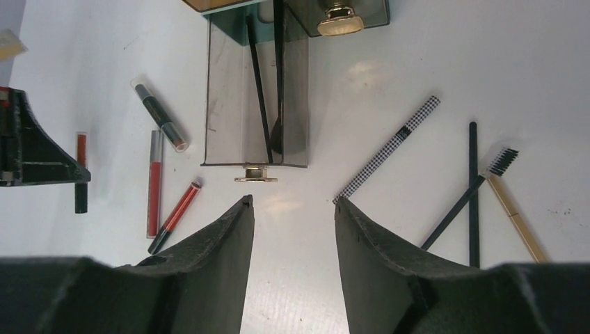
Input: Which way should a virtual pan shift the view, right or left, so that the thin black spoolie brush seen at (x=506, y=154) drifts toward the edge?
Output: left
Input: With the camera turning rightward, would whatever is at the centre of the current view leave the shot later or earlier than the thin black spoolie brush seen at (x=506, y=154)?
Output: earlier
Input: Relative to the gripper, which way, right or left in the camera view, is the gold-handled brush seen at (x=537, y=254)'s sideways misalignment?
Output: right
